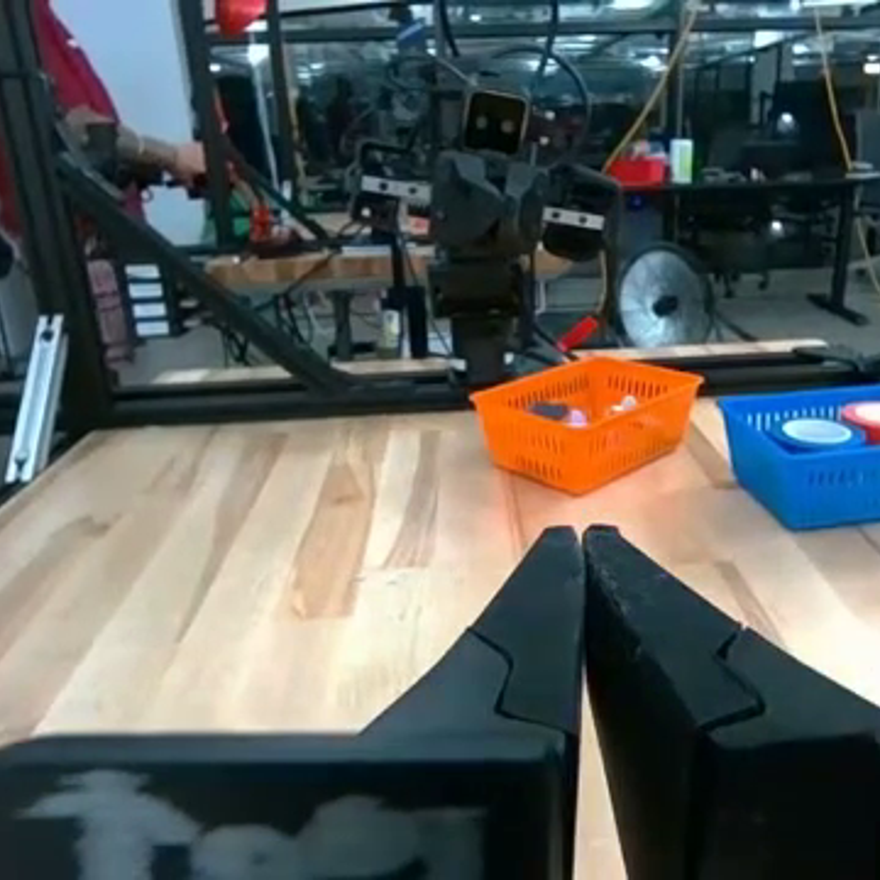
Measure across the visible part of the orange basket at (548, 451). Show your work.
Physical span ≈ 16.5 cm
Edges: (493, 455), (697, 387)
Span in the image = √((697 − 493)² + (455 − 387)²) = 215 px
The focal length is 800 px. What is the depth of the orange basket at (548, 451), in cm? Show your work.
Depth = focal length × physical span / span in the image = 800 × 16.5 / 215 = 61.4 cm
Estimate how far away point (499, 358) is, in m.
0.73
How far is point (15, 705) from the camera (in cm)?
37.1
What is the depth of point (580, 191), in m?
0.57
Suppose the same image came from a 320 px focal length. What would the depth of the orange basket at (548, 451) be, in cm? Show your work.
Depth = focal length × physical span / span in the image = 320 × 16.5 / 215 = 24.6 cm
